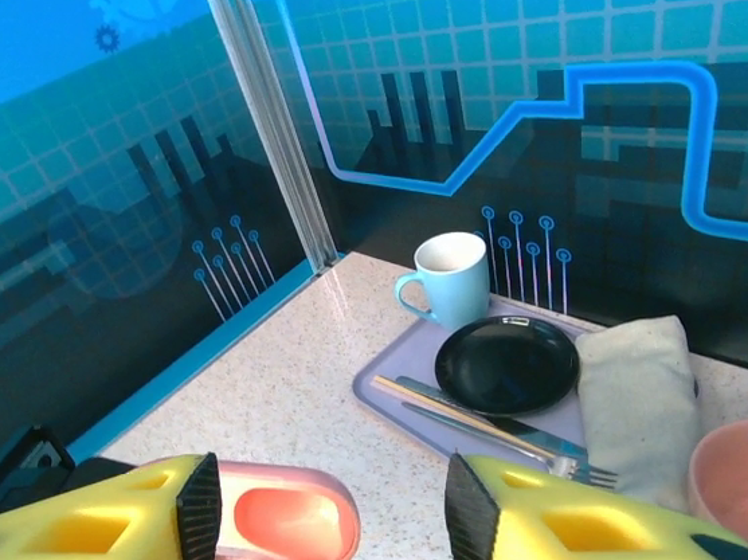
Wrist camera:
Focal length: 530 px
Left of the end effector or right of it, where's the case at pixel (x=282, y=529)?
Confirmed: left.
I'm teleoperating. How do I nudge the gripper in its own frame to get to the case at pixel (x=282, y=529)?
Shift 1.1 cm left, 3.0 cm down and 1.4 cm forward.
